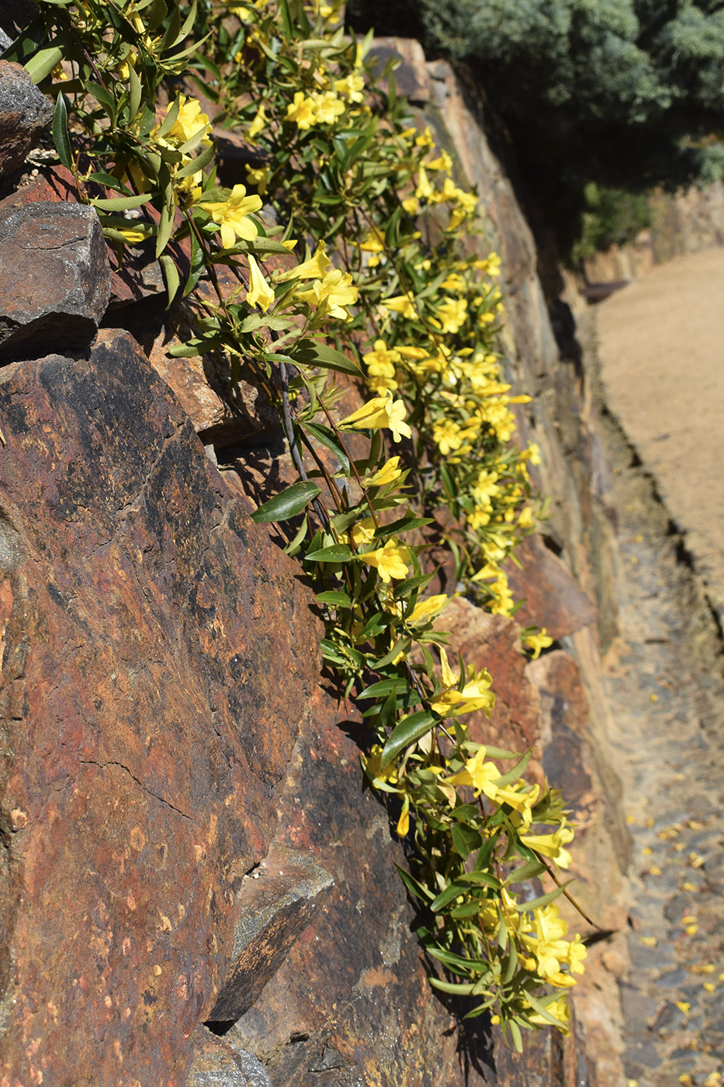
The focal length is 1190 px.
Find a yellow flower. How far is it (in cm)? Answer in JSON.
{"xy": [381, 416], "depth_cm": 80.7}
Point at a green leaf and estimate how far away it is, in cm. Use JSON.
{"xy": [62, 133], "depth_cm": 72.0}
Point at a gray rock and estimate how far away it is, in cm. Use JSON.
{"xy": [270, 925], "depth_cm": 71.1}
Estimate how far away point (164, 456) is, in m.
0.740
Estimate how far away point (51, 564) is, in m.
0.637
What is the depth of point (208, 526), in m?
0.771
